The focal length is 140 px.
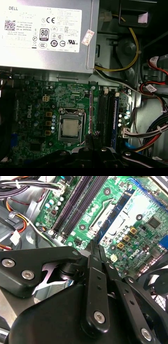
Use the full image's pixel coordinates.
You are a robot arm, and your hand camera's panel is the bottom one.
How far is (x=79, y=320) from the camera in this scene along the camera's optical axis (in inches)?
2.59

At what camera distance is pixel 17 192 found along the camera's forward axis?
19.1 cm

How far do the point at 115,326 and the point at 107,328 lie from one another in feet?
0.044

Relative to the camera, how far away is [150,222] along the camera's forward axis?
0.838ft

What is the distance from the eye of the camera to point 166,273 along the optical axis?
209mm

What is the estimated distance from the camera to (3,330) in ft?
0.614

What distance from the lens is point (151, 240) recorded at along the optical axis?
0.275 m

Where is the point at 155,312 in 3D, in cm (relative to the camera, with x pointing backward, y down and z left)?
(-9.3, 3.6, -4.9)

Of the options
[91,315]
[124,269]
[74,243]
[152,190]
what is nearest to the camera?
[91,315]

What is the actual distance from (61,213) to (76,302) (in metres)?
0.199

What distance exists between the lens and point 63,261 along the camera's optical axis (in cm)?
10.3

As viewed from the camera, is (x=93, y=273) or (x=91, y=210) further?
(x=91, y=210)

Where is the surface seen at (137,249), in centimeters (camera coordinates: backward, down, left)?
(-28.7, -2.1, -11.0)

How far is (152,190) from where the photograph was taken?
19.0cm

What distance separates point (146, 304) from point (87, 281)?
5.0 centimetres

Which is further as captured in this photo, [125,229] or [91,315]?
[125,229]

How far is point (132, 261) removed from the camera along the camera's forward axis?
0.302 m

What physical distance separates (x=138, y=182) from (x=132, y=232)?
84 mm

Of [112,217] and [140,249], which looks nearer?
[112,217]

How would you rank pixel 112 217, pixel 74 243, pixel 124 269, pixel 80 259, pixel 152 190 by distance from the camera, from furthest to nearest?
pixel 124 269, pixel 74 243, pixel 112 217, pixel 152 190, pixel 80 259

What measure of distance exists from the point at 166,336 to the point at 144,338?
0.083 ft

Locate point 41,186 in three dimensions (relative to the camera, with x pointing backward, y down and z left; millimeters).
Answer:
(-188, -100, 59)

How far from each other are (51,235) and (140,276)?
0.603 ft
